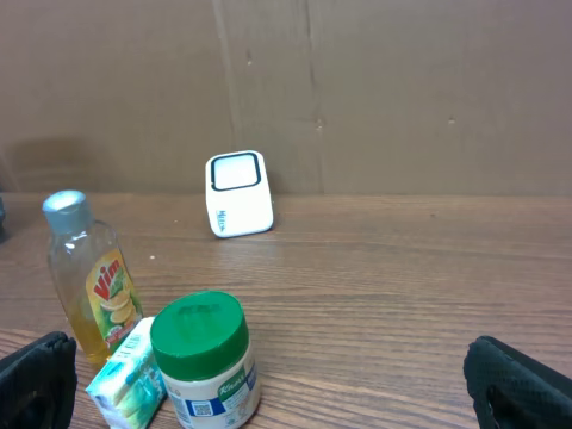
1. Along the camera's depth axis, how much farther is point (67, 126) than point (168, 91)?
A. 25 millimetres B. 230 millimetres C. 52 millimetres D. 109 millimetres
D
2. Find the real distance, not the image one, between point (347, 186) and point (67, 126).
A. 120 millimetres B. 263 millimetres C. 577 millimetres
C
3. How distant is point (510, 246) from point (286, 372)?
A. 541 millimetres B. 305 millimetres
B
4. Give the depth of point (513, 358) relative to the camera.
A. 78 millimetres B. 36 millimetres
A
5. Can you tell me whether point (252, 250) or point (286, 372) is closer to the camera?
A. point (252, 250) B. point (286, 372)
B
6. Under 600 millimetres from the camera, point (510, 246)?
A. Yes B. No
A
